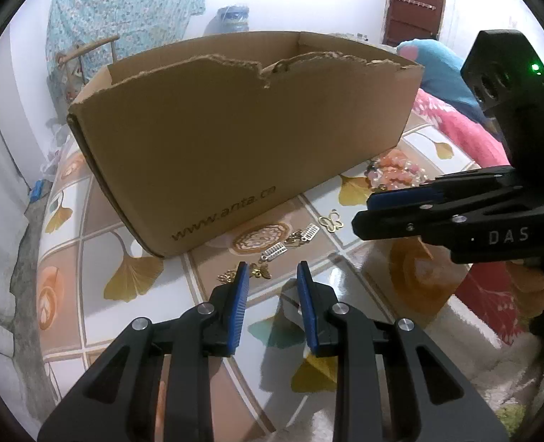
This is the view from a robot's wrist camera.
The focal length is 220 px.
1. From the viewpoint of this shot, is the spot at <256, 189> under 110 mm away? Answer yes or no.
No.
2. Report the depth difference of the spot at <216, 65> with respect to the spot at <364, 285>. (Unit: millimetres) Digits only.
-63
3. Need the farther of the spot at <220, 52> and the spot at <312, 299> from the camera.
spot at <220, 52>
